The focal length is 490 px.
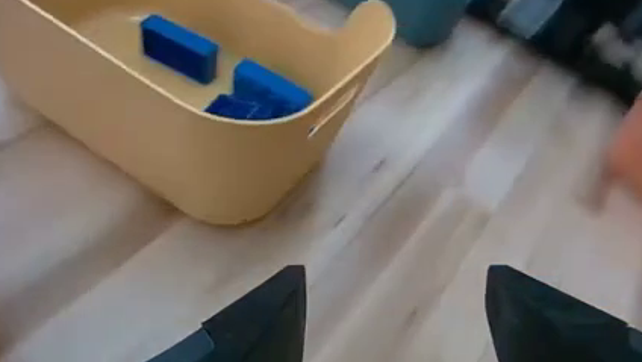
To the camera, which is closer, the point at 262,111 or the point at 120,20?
the point at 262,111

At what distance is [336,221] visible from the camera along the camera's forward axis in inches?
14.88

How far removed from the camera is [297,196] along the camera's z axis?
38.6cm

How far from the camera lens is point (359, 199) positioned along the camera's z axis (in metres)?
0.398

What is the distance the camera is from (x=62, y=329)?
287mm

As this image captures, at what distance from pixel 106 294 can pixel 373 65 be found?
0.227 metres

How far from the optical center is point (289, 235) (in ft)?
1.185

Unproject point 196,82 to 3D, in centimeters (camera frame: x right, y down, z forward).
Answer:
(-10.9, -8.6, 44.2)

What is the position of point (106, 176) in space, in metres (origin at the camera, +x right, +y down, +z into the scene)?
(-0.155, -0.003, 0.364)

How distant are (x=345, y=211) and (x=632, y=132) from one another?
0.981 ft

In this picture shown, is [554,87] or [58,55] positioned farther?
[554,87]

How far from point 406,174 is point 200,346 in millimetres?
369

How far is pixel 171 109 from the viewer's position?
27.9cm

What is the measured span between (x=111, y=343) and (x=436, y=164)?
11.72 inches

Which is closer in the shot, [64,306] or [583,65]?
[64,306]

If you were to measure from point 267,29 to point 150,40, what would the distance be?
0.326 ft

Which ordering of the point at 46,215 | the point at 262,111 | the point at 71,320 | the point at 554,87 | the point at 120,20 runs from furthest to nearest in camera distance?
the point at 554,87, the point at 120,20, the point at 262,111, the point at 46,215, the point at 71,320

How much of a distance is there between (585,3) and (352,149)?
35.4 cm

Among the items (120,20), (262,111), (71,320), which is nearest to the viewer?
(71,320)

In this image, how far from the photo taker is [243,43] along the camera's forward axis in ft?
1.520

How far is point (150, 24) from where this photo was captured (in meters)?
0.427

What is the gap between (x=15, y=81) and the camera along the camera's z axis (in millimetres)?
361

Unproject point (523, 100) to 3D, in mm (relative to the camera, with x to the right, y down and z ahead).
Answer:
(226, -89, 540)
